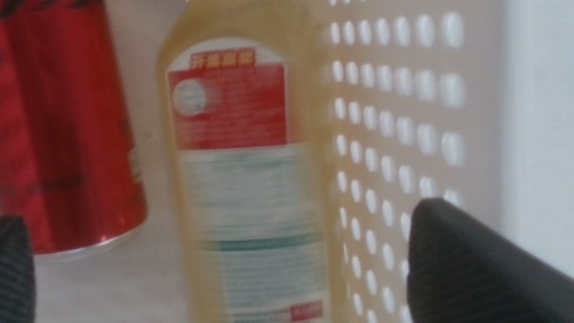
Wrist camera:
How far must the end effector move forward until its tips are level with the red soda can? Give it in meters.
Roughly 0.106 m.
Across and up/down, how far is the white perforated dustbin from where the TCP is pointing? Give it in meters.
Right by 0.057 m, then up by 0.017 m.
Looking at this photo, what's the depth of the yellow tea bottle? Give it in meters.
Roughly 0.203 m.
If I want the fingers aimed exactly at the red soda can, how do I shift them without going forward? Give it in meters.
Left by 0.066 m, then up by 0.008 m.
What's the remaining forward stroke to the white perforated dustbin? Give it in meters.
Roughly 0.092 m.
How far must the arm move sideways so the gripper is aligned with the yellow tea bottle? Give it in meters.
Right by 0.009 m.
